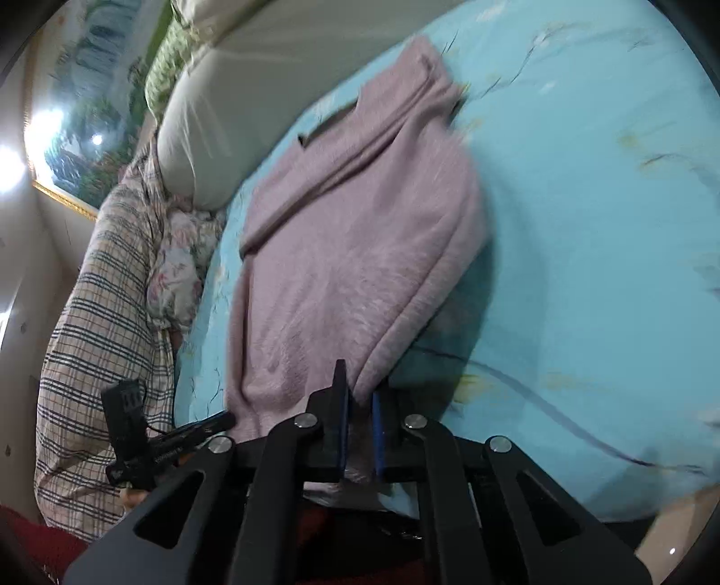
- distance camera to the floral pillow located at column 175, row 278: 678 millimetres
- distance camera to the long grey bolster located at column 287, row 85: 456 millimetres
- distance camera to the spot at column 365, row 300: 123 millimetres
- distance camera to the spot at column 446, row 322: 132 millimetres
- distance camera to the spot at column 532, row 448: 78 millimetres
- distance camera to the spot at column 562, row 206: 103 millimetres
